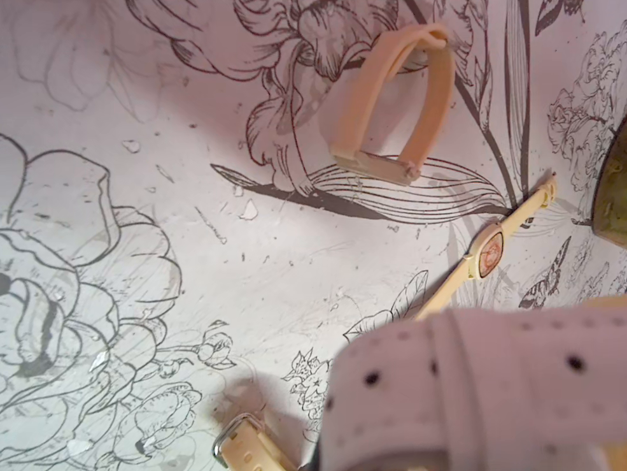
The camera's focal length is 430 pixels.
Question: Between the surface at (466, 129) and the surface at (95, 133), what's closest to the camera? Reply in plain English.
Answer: The surface at (95, 133), by the look of it.

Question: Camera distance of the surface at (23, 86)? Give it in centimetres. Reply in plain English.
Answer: Looks like 11.1 cm.

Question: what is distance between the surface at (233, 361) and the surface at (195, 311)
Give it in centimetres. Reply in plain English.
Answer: My estimate is 3.3 cm.

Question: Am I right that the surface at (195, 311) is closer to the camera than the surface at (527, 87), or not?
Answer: Yes.

